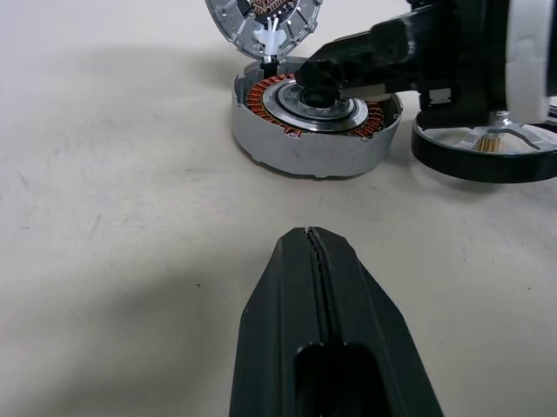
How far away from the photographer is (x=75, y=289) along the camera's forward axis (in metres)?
0.13

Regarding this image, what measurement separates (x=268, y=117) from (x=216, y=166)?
0.125 feet

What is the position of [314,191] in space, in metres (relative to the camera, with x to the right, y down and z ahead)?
(0.019, -0.009, 0.179)

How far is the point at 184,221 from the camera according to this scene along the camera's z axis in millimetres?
155

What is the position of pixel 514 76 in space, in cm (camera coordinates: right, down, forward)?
(7.9, -4.4, 11.3)

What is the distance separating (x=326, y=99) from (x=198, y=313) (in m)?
0.13

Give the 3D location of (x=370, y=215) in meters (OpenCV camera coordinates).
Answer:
(0.046, 0.003, 0.170)

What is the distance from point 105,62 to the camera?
10.08 inches

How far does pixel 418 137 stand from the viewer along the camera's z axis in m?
0.19

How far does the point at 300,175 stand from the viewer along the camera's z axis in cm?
18.7

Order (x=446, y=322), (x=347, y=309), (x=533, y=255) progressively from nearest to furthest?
(x=347, y=309) < (x=446, y=322) < (x=533, y=255)

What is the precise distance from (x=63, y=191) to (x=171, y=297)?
81 millimetres

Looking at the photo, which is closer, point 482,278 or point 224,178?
point 482,278

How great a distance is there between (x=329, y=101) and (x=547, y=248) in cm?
13.1

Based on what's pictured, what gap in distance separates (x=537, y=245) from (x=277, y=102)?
15.0 centimetres

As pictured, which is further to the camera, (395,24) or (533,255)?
(533,255)

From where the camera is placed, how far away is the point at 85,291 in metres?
0.13

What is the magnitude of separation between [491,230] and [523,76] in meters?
0.08

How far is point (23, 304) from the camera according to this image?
121 millimetres

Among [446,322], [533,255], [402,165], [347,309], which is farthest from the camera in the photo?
[402,165]

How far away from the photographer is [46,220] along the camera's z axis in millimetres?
148

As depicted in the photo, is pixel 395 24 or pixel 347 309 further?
pixel 395 24

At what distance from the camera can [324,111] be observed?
187 millimetres
